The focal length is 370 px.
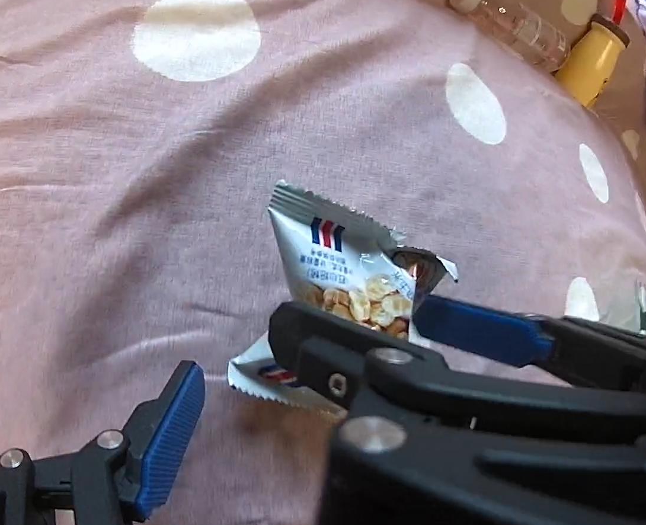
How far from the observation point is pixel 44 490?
5.3cm

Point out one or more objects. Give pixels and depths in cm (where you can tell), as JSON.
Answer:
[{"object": "clear bottle", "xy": [516, 25]}, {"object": "pink spotted bedspread", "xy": [66, 173], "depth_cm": 11.0}]

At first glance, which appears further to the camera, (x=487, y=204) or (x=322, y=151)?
(x=487, y=204)

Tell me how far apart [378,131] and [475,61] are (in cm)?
15.5

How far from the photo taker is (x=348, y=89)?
7.01 inches

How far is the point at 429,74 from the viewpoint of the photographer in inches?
8.35

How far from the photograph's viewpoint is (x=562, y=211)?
247 mm

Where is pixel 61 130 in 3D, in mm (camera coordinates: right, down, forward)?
(-105, -55, 112)

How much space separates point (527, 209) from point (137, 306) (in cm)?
24.1

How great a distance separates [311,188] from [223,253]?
0.049m

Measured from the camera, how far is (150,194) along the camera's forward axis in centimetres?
12.2

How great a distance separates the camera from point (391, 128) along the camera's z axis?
184mm

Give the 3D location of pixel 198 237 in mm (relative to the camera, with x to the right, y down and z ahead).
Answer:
(-46, -9, 129)

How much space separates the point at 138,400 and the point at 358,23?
0.238 metres

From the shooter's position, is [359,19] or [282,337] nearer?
[282,337]

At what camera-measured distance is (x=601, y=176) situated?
31.3 centimetres

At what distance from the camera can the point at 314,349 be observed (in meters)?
0.077
